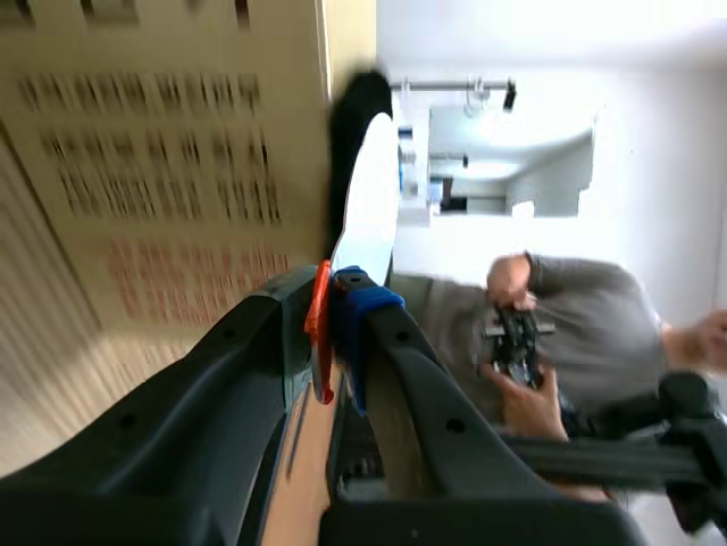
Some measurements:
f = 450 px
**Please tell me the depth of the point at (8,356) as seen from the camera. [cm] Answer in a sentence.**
The scene depth at the point at (8,356) is 14.0 cm.

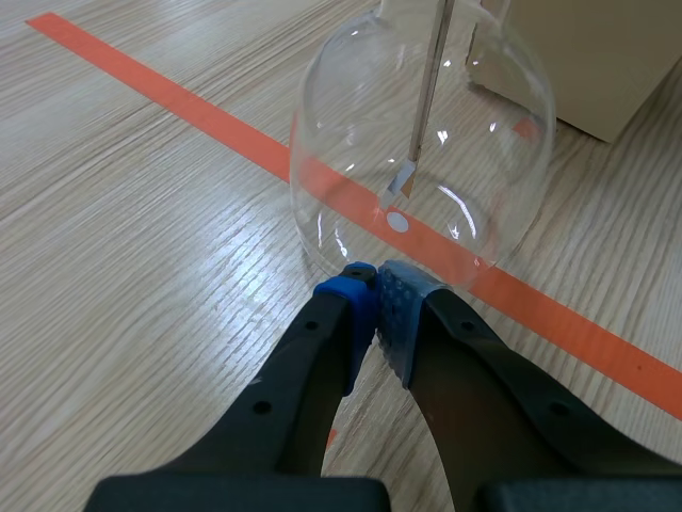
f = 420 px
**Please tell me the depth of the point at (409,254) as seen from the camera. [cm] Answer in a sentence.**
The scene depth at the point at (409,254) is 21.8 cm.

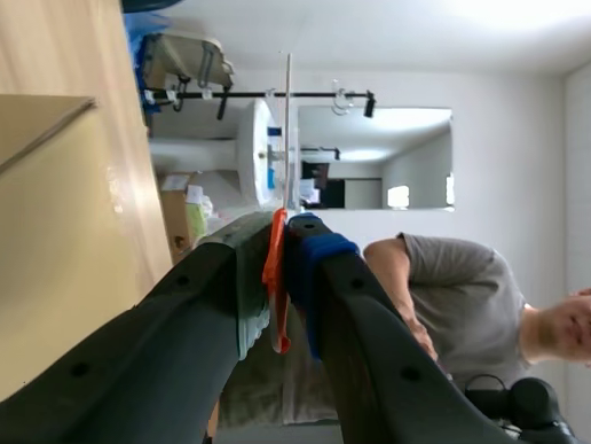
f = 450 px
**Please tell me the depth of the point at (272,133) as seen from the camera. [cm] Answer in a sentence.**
The scene depth at the point at (272,133) is 241.1 cm.

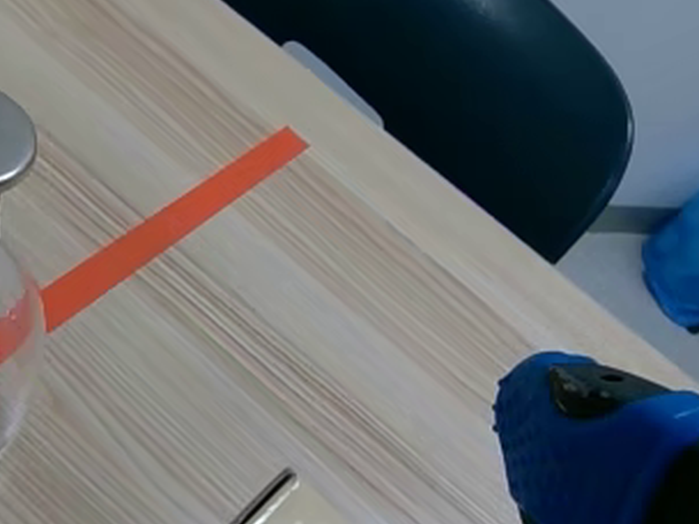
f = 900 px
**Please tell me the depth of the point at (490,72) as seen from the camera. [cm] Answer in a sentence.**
The scene depth at the point at (490,72) is 64.6 cm.

